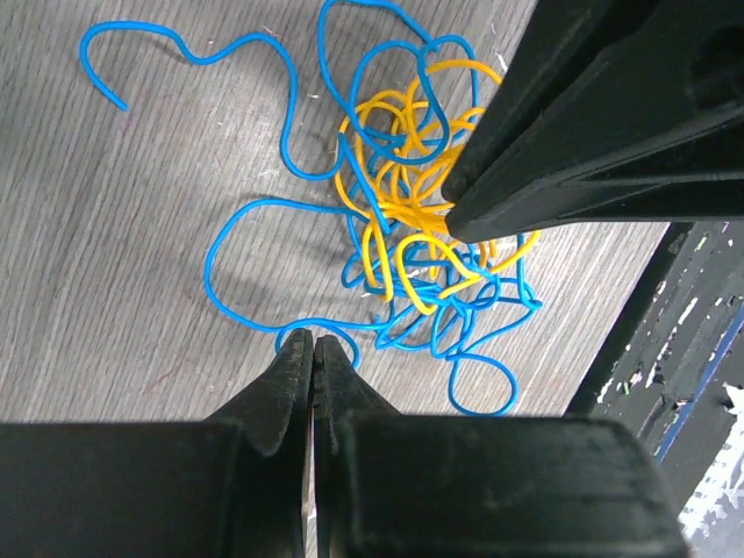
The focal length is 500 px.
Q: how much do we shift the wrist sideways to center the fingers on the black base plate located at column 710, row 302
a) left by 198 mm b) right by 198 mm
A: b) right by 198 mm
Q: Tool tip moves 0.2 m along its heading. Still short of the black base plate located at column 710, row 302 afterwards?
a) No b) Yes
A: a) No
